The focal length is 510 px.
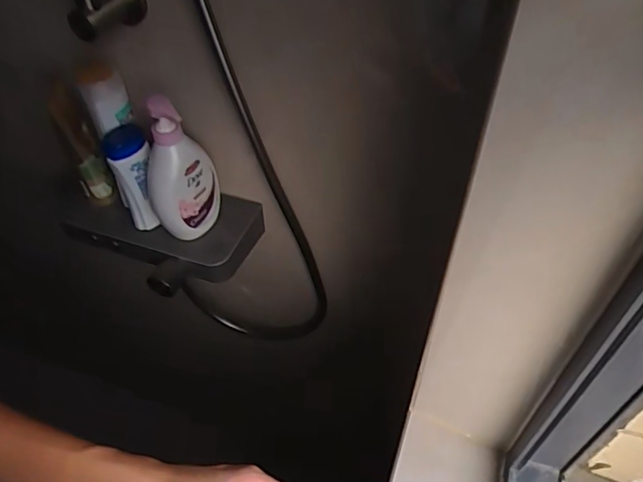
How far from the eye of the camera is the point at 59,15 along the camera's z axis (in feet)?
1.84

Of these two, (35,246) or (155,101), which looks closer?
(155,101)

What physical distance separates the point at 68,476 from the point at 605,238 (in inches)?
18.49

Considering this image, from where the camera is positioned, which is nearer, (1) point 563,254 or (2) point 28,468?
(1) point 563,254

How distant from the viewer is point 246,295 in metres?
1.03

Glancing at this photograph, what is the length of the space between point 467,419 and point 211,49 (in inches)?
18.79

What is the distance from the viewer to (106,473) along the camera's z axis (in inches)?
17.87

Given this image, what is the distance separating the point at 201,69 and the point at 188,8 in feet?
0.26

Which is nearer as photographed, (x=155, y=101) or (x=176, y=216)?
(x=155, y=101)

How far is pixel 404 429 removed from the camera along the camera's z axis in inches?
20.25

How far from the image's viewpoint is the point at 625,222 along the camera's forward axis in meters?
0.27

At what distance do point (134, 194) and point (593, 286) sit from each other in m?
0.59

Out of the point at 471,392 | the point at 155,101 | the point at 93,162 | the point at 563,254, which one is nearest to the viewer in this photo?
the point at 563,254

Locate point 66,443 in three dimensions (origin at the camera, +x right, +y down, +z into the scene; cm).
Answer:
(-22.9, 18.2, 46.0)

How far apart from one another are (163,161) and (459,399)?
450 millimetres

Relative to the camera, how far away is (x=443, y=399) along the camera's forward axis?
475 millimetres

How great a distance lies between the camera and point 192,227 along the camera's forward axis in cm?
72.1

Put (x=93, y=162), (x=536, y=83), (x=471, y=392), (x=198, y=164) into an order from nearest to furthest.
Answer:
(x=536, y=83), (x=471, y=392), (x=198, y=164), (x=93, y=162)

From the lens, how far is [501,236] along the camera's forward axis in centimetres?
31.7

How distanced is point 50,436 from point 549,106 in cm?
47.9

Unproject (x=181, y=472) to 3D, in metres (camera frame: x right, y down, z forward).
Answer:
(-0.128, 0.211, 0.466)

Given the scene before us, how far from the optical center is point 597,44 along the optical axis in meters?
0.22

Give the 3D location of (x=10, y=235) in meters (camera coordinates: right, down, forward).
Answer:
(-0.489, -0.009, 0.804)
